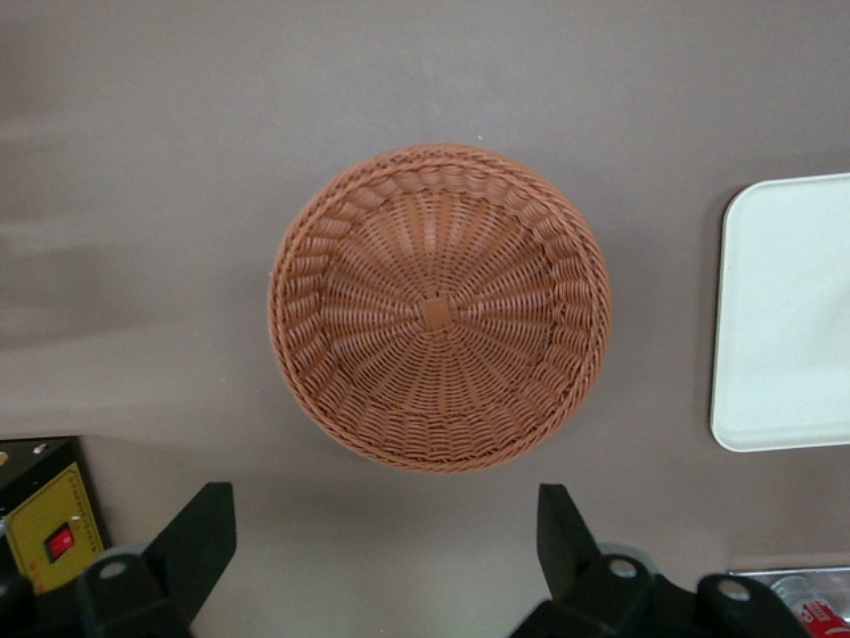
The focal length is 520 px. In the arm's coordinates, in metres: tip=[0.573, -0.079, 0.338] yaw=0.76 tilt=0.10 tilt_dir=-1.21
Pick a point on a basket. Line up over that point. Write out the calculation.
Basket: pixel (440, 309)
Going straight down, the gripper lands at: (427, 291)
Offset right in the picture ≈ 0.012 m
Offset up in the picture ≈ -0.017 m
Picture right, in the arm's axes = (cos(yaw), sin(yaw)) = (cos(0.76), sin(0.76)) = (0.725, 0.689)
Picture up, in the arm's axes = (-sin(yaw), cos(yaw)) = (-0.689, 0.725)
Move = offset right × picture right + offset up × picture up = 0.012 × (0.725, 0.689) + (-0.017) × (-0.689, 0.725) = (0.020, -0.004) m
Target = tip + move = (0.573, -0.079) + (0.020, -0.004) = (0.593, -0.083) m
Distance to move = √(0.020² + (-0.004)²) = 0.02040 m
Lined up before moving (within 0.02 m)? 0.02040 ≥ 0.02, so no
